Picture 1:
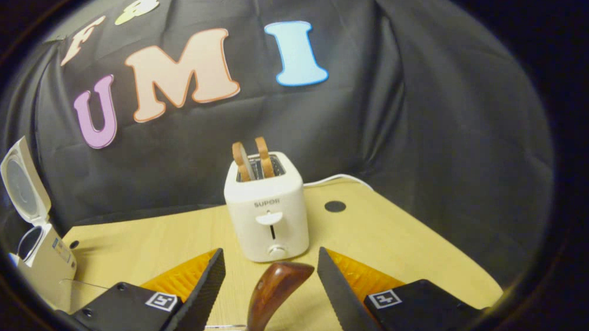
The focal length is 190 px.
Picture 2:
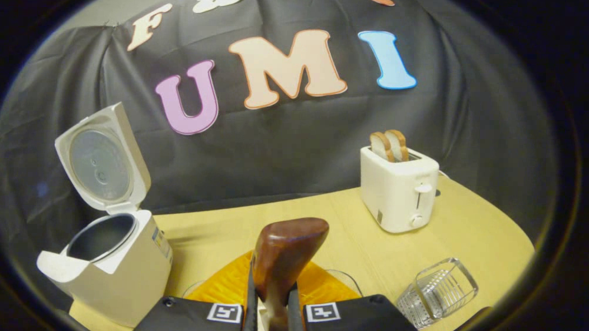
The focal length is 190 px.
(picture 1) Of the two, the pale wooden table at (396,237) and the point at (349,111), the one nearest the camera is the pale wooden table at (396,237).
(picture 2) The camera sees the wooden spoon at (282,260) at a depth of 7.3cm.
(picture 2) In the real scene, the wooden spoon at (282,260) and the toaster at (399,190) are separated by 32.9cm, point to point.
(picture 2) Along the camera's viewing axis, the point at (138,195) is 28.2cm out.
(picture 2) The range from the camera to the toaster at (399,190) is 32.7cm.
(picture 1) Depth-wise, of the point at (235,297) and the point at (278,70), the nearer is the point at (235,297).
